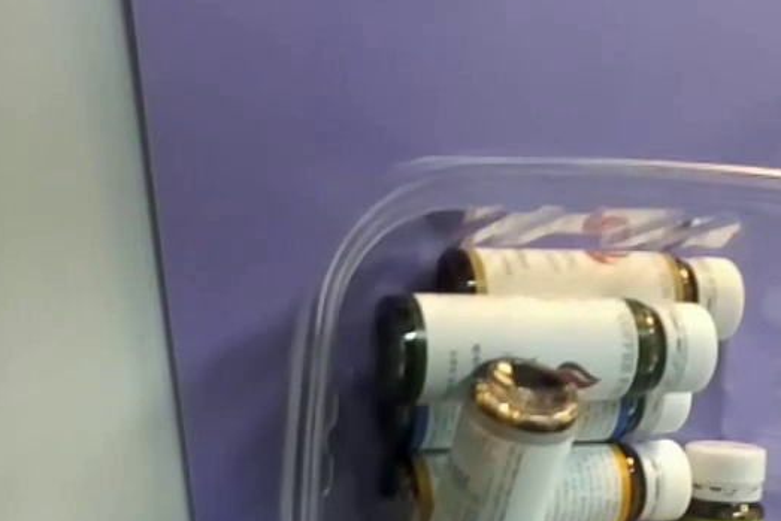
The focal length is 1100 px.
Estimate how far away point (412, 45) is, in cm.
26.0
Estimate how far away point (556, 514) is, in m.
0.263
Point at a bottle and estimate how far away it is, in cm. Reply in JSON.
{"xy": [629, 348], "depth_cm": 24.6}
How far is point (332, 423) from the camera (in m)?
0.265
